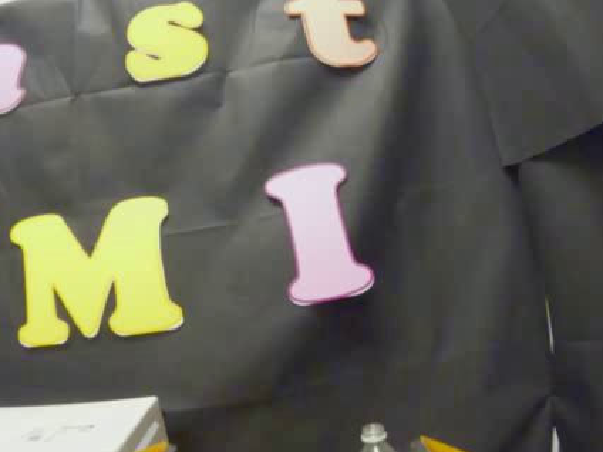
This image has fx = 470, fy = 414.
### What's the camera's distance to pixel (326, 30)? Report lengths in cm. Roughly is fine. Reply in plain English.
Pixel (326, 30) sits 100 centimetres from the camera.

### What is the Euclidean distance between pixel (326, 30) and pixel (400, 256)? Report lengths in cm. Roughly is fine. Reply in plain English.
Pixel (326, 30) and pixel (400, 256) are 63 centimetres apart.

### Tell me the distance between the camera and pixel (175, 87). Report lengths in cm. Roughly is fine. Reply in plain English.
Pixel (175, 87) is at a depth of 93 centimetres.

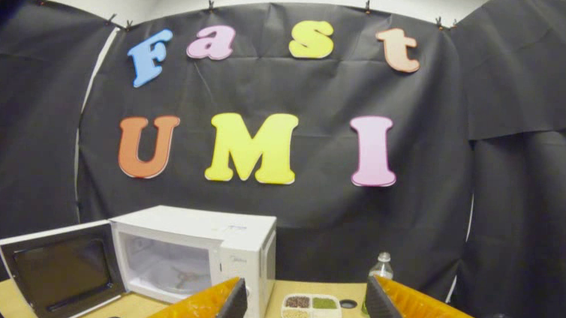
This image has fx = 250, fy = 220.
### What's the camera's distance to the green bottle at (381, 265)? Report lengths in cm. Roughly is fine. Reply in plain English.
The green bottle at (381, 265) sits 48 centimetres from the camera.

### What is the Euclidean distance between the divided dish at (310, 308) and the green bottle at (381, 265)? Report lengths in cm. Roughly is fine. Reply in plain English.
The divided dish at (310, 308) and the green bottle at (381, 265) are 25 centimetres apart.

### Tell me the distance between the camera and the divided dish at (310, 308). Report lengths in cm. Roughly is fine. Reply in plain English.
The divided dish at (310, 308) is at a depth of 53 centimetres.

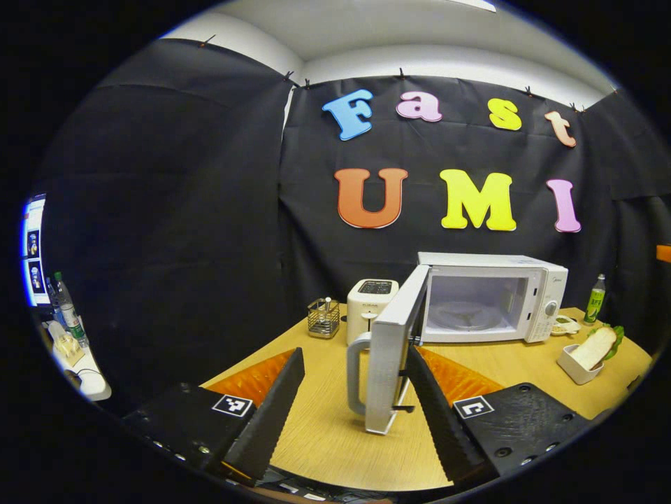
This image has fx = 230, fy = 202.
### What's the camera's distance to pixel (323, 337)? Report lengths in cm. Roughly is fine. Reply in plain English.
Pixel (323, 337) sits 54 centimetres from the camera.

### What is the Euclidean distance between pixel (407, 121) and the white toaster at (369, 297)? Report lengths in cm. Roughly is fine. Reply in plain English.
Pixel (407, 121) and the white toaster at (369, 297) are 89 centimetres apart.

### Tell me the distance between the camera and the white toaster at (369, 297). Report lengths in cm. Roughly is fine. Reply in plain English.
The white toaster at (369, 297) is at a depth of 47 centimetres.

